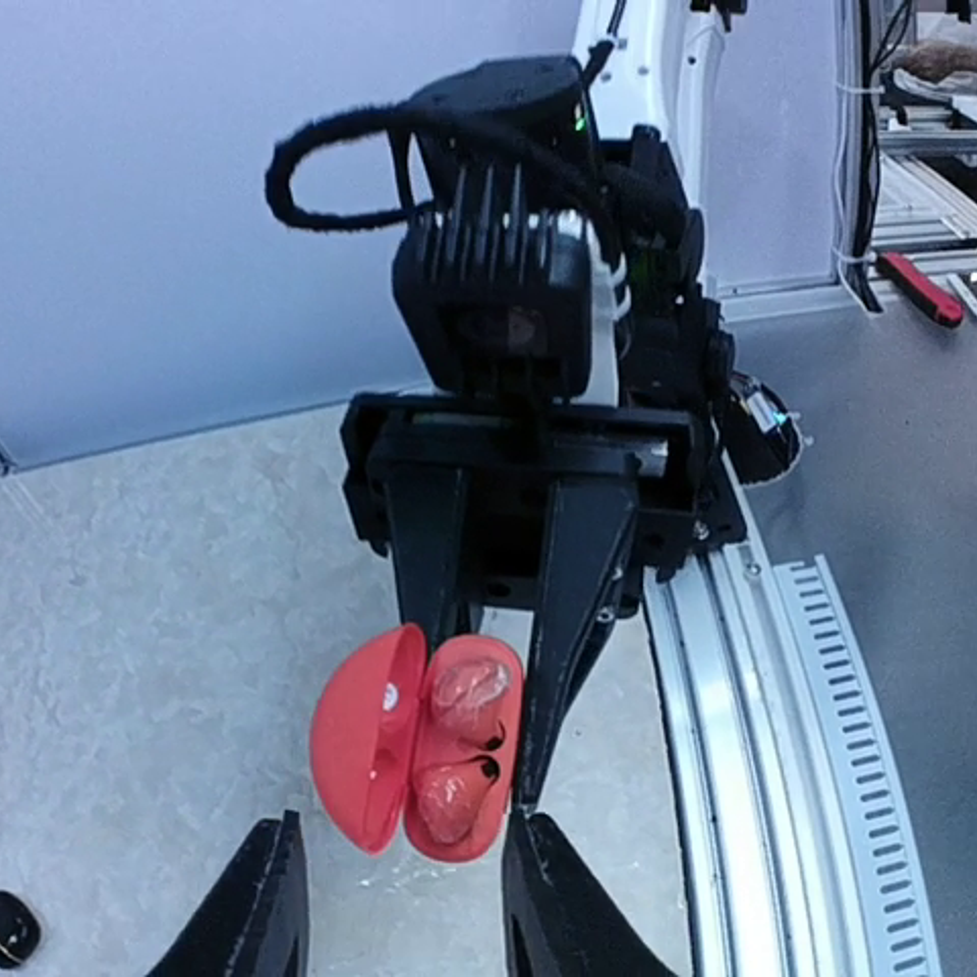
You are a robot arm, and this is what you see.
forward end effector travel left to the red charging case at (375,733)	0.035 meters
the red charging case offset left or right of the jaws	0.004 meters to the left
